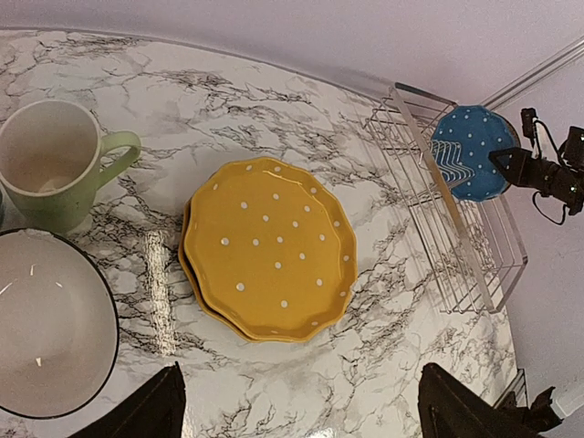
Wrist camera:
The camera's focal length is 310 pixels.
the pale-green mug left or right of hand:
left
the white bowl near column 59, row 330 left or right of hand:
left
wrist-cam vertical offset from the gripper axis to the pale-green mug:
6.5cm up
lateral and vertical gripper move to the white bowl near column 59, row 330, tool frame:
20.2cm left and 7.5cm down
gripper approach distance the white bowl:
7.8cm
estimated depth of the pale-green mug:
19.5cm
